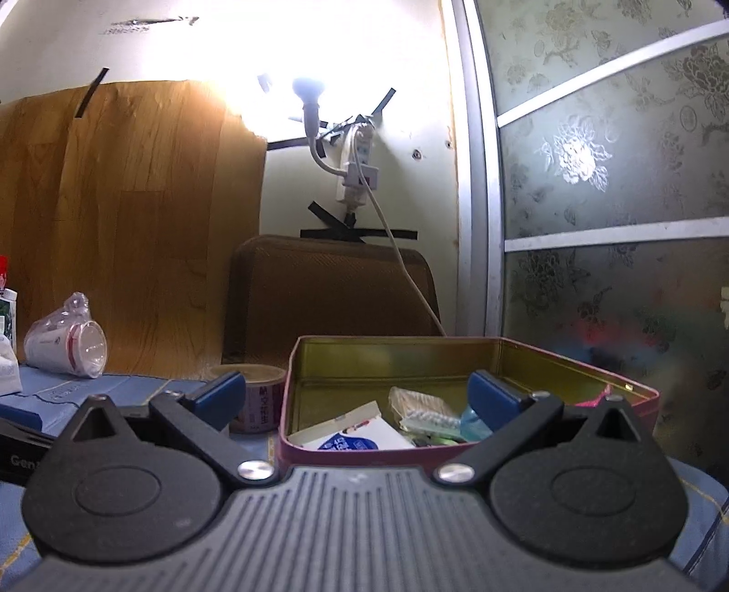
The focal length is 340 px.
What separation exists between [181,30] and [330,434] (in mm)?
744

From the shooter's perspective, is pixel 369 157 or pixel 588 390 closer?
pixel 588 390

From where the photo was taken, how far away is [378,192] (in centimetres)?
59.7

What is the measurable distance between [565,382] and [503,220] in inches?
14.75

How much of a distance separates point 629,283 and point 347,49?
66.5cm

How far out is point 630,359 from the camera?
333mm

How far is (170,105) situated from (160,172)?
0.127 metres

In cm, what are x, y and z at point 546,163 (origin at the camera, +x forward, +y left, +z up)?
(47.6, -32.6, 21.8)

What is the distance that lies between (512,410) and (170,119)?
0.616 metres

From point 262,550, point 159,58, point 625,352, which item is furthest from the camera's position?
point 159,58

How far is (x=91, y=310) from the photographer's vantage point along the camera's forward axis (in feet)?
1.400

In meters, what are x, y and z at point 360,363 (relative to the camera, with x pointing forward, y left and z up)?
(0.420, -0.007, -0.089)

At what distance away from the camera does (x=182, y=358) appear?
47.8cm

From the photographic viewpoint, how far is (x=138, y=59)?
43.0 centimetres

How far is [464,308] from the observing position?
0.632 m

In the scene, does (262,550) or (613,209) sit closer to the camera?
(262,550)

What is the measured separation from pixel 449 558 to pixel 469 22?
3.078ft

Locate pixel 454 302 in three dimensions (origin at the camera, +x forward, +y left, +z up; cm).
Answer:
(64.7, -19.7, -2.0)

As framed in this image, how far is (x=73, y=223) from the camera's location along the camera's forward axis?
41.3 cm

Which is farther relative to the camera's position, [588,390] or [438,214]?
[438,214]

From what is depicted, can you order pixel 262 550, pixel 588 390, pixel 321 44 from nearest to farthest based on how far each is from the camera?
pixel 262 550 → pixel 588 390 → pixel 321 44

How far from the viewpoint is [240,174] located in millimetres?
510

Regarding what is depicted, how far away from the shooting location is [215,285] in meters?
0.507
